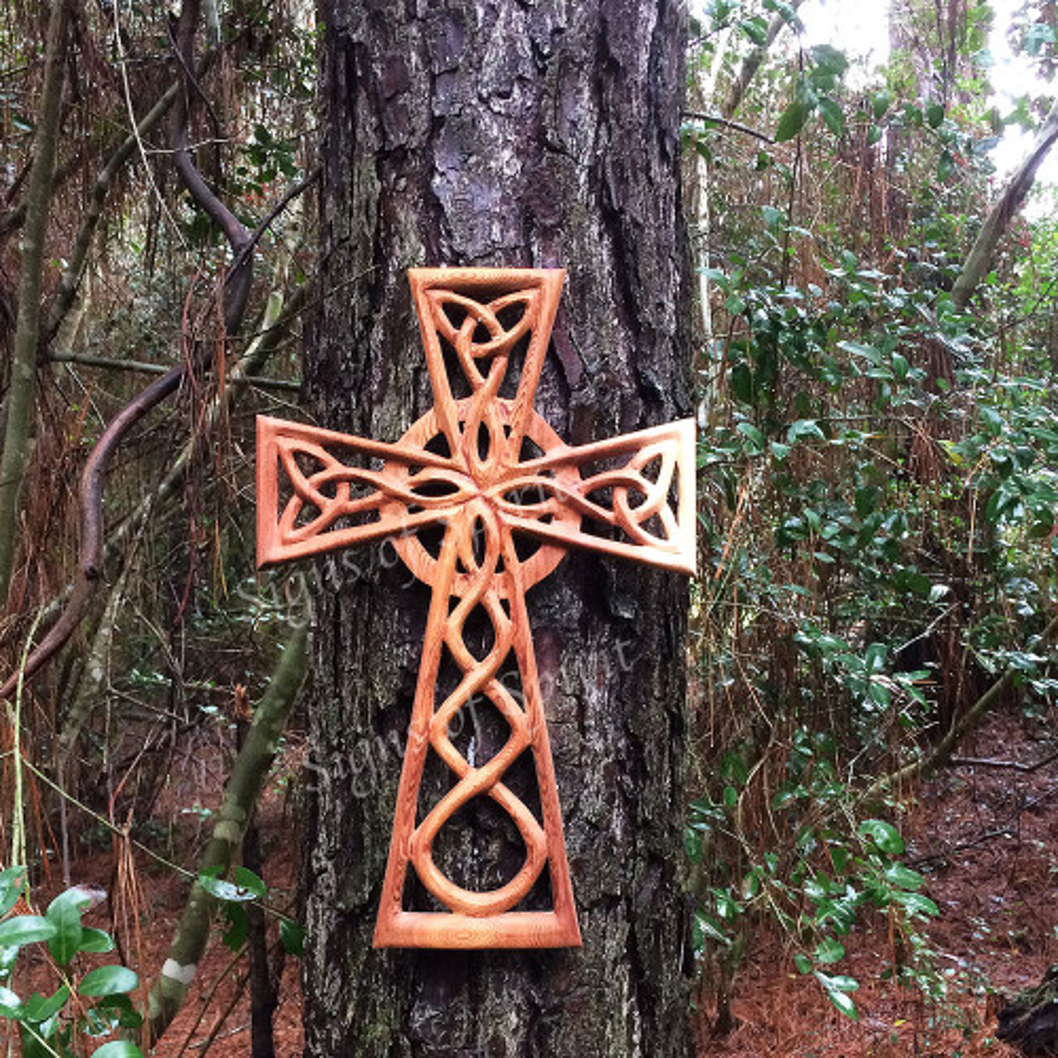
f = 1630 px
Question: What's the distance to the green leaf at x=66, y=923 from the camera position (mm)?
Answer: 1132

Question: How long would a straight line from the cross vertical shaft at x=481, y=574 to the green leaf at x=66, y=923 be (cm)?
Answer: 37.9

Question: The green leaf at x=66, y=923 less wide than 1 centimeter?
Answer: no

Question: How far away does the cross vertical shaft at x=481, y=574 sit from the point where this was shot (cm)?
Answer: 119.3

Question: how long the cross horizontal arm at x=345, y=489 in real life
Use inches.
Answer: 6.2

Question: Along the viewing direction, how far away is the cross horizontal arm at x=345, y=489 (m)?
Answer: 1.225

